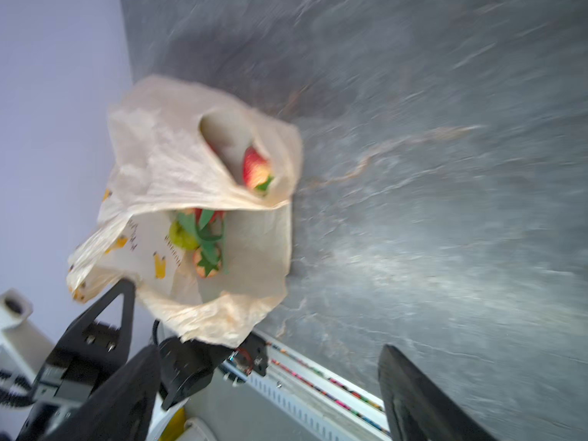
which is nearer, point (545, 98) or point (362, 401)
point (545, 98)
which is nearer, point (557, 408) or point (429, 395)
point (429, 395)
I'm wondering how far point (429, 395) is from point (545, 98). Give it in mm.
230mm
